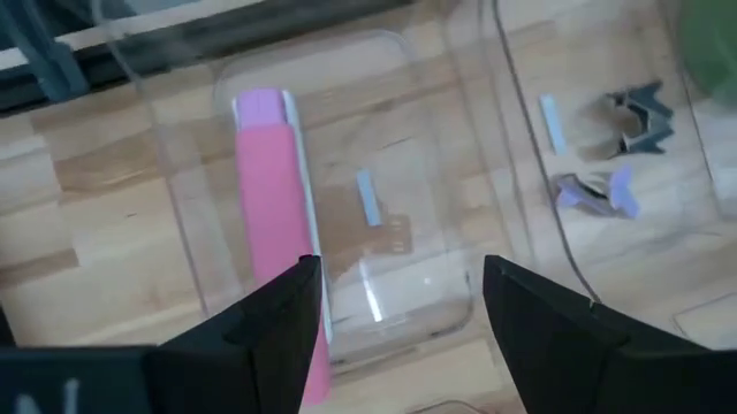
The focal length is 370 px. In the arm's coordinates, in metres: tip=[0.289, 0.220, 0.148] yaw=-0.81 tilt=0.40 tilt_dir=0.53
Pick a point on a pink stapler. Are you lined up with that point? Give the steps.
Pink stapler: pixel (274, 197)
Spot straight below the gripper: (366, 246)
Offset right in the image ≈ -0.053 m
Offset up in the image ≈ 0.030 m
Image right, in the arm's axes = (cos(yaw), sin(yaw)) = (cos(-0.81), sin(-0.81)) = (0.689, -0.724)
Image up, in the arm's axes = (-sin(yaw), cos(yaw)) = (0.724, 0.689)
Move = offset right * image right + offset up * image up = -0.053 * (0.689, -0.724) + 0.030 * (0.724, 0.689) = (-0.015, 0.059) m
Goal = tip + move = (0.289, 0.220) + (-0.015, 0.059) = (0.274, 0.279) m
Length of the move = sqrt((-0.015)^2 + 0.059^2) = 0.061 m
Lined up (within 0.02 m)? 0.061 >= 0.02, so no
